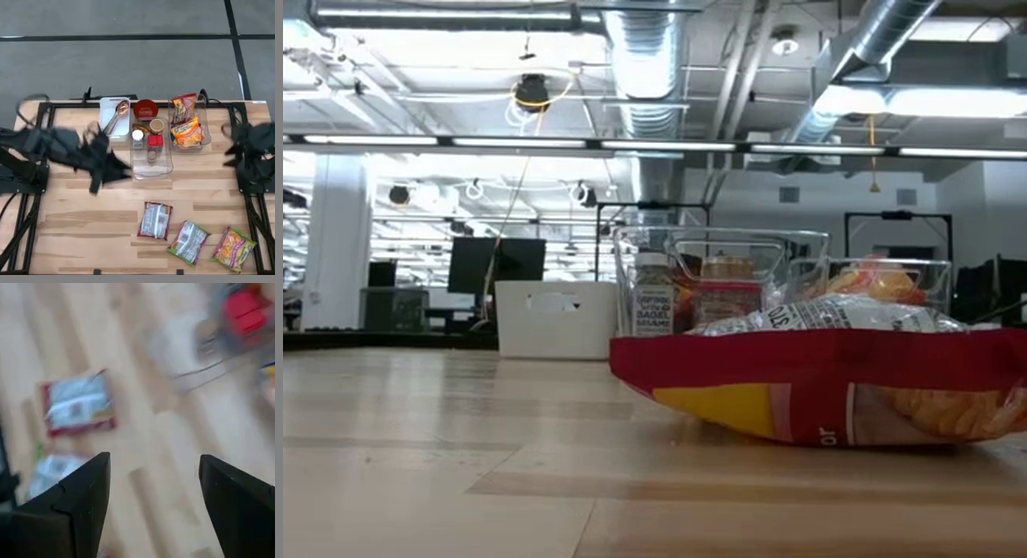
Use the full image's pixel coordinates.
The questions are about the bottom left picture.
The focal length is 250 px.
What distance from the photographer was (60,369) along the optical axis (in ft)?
1.752

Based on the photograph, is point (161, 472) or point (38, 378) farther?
point (38, 378)

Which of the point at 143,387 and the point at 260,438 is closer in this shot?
the point at 260,438

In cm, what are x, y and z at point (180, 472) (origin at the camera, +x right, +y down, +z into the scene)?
(7.5, 9.1, 43.3)

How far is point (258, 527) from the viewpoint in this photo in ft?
0.215

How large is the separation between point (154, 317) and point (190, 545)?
1.409 ft

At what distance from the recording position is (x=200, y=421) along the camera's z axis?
17.47 inches

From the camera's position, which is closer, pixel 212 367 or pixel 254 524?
pixel 254 524

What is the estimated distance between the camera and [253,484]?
0.076 metres

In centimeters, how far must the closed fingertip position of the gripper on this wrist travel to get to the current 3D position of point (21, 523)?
7.6

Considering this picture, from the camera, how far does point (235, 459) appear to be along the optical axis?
41.6cm

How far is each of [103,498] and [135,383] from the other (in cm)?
40.9

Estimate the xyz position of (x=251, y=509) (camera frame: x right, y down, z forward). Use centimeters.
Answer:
(3.1, 2.5, 6.9)

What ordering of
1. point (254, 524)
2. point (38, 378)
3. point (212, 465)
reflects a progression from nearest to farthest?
1. point (254, 524)
2. point (212, 465)
3. point (38, 378)

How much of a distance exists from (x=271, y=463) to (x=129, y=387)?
281 mm

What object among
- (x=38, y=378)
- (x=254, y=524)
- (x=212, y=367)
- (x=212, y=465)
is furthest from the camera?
(x=38, y=378)

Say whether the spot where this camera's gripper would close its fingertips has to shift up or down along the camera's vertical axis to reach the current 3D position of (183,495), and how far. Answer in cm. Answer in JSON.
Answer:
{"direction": "down", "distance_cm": 10.9}

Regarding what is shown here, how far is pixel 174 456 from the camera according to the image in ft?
1.449

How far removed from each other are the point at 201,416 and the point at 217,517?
368mm

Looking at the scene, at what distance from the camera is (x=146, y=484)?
0.443 m

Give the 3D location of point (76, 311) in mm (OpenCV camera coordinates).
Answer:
(-137, -245, 557)

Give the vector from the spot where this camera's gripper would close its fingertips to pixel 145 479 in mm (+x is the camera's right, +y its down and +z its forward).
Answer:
(6, 87, 336)

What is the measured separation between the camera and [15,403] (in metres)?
0.543

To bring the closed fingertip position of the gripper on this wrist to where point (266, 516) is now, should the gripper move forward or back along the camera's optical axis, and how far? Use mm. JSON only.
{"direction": "back", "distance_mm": 47}

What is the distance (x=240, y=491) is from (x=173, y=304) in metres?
0.503

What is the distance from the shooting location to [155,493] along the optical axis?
43.6 cm

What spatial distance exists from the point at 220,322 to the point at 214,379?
0.371 feet
